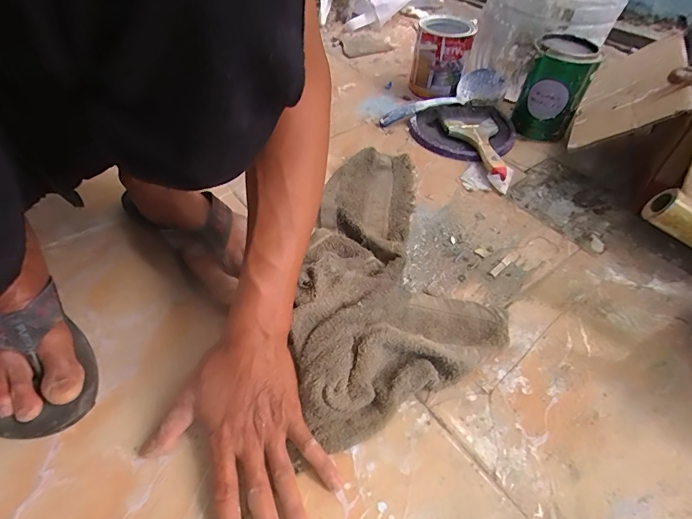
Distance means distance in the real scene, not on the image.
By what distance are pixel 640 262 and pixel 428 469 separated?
41.0 centimetres

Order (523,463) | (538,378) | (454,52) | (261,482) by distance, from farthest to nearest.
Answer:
(454,52) → (538,378) → (523,463) → (261,482)

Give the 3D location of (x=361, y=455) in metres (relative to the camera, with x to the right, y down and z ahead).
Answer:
(0.014, 0.176, 0.368)

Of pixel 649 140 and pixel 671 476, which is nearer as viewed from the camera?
pixel 671 476

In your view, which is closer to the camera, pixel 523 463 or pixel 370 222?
pixel 523 463

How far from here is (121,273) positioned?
0.493 metres

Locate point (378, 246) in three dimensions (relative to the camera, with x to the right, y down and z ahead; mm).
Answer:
(41, -16, 506)

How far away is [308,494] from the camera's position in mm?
346

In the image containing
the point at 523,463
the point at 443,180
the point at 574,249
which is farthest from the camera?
the point at 443,180

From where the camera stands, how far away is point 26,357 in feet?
1.238

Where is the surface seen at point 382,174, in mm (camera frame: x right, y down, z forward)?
(57, -132, 629)

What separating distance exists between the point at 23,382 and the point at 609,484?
1.738ft

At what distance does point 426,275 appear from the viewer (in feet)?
1.670

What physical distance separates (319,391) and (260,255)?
132 mm

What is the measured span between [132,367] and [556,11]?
2.631 feet

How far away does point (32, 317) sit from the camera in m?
0.386

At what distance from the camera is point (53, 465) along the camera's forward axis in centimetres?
35.2

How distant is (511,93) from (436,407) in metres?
0.642

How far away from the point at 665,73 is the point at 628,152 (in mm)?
120

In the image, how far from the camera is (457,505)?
0.346 metres

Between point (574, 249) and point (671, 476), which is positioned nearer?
point (671, 476)

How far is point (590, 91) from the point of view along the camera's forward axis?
27.82 inches

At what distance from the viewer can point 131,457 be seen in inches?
14.08
